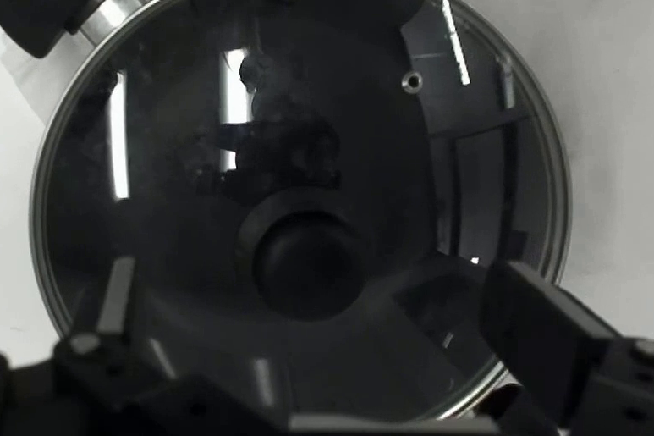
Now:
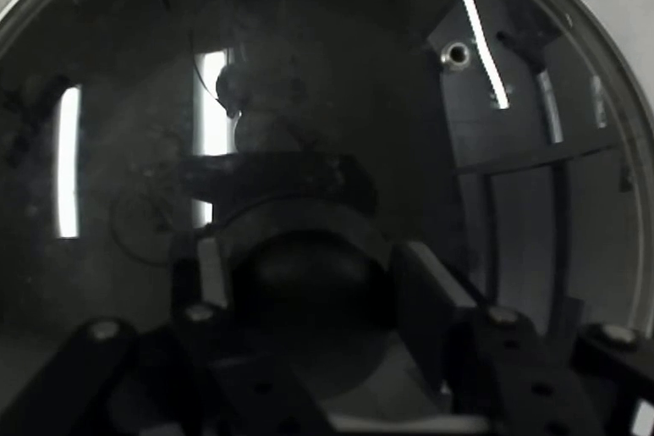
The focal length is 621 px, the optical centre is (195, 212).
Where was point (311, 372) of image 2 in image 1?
[312, 306]
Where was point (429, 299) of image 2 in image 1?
on the gripper
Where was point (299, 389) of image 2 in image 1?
on the gripper
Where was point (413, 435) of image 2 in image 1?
on the gripper
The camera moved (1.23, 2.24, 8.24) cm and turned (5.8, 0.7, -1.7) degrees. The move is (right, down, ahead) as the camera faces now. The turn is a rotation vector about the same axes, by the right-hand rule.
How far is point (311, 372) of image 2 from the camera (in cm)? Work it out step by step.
Match in image 1: (312, 306)
Lens distortion: small
Without the rotation = (312, 306) rotated by (-5.8, -0.7, 1.7) degrees = (303, 375)
Parallax in x = 303 − 311 = -8 px, too small to triangulate
Estimated depth ≈ 15.9 cm
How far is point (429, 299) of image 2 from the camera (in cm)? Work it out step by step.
Match in image 1: it moves with the camera, so can't triangulate
Estimated depth ≈ 14.4 cm
